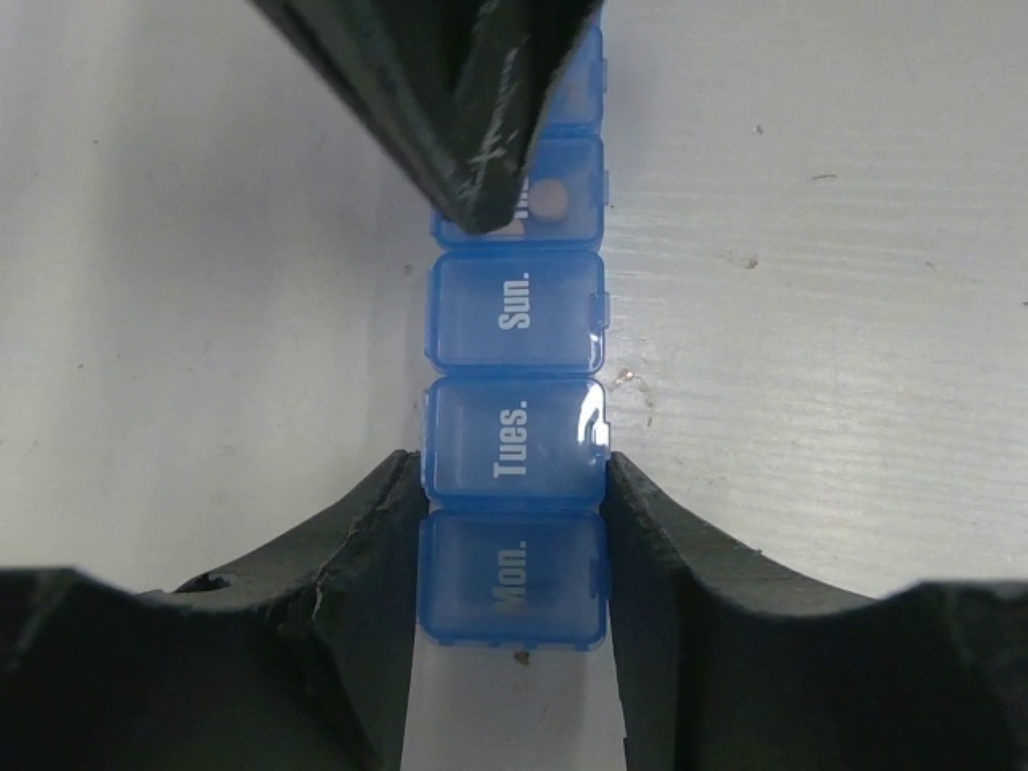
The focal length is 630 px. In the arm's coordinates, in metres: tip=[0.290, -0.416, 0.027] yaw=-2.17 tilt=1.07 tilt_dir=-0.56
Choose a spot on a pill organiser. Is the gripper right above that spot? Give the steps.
Pill organiser: pixel (519, 577)
Going straight down, the gripper lands at: (514, 468)
Error right in the image ~ 0.003 m
Error up in the image ~ -0.024 m
Image right, in the arm's axes = (cos(yaw), sin(yaw)) = (cos(-2.17), sin(-2.17)) = (-0.564, -0.826)
Image up, in the arm's axes = (-sin(yaw), cos(yaw)) = (0.826, -0.564)
Move = error right * image right + error up * image up = 0.003 * (-0.564, -0.826) + (-0.024) * (0.826, -0.564) = (-0.022, 0.011) m
Goal = tip + move = (0.290, -0.416) + (-0.022, 0.011) = (0.268, -0.405) m
Distance to move = sqrt((-0.022)**2 + 0.011**2) = 0.025 m
Lined up (within 0.02 m)? 0.025 >= 0.02, so no
